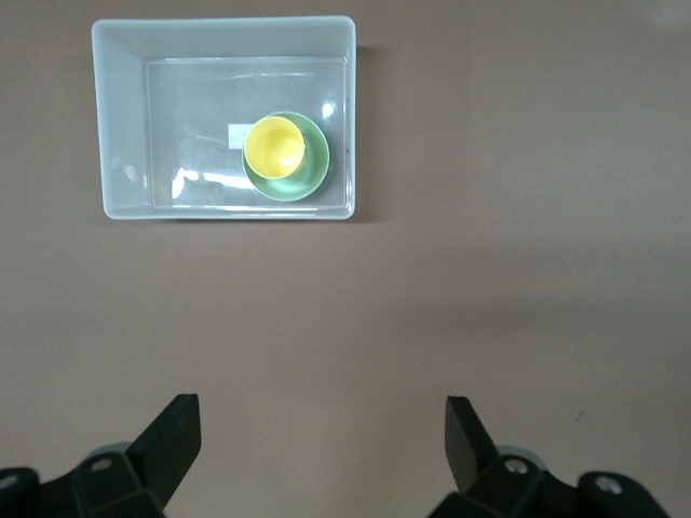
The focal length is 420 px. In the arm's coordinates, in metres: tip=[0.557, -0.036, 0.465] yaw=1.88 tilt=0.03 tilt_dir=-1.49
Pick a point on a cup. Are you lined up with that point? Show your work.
Cup: pixel (274, 142)
Spot straight below the gripper: (352, 279)
Gap right in the picture ≈ -0.096 m
Gap up in the picture ≈ 0.189 m
Picture right, in the arm's axes = (cos(yaw), sin(yaw)) = (cos(1.88), sin(1.88)) = (-0.304, 0.953)
Picture up, in the arm's axes = (-sin(yaw), cos(yaw)) = (-0.953, -0.304)
Move = gap right · picture right + gap up · picture up = -0.096 · (-0.304, 0.953) + 0.189 · (-0.953, -0.304) = (-0.151, -0.149) m
Goal = tip + move = (0.557, -0.036) + (-0.151, -0.149) = (0.406, -0.185) m
Distance to move = √((-0.151)² + (-0.149)²) = 0.212 m
Lined up (within 0.02 m)? 0.212 ≥ 0.02, so no
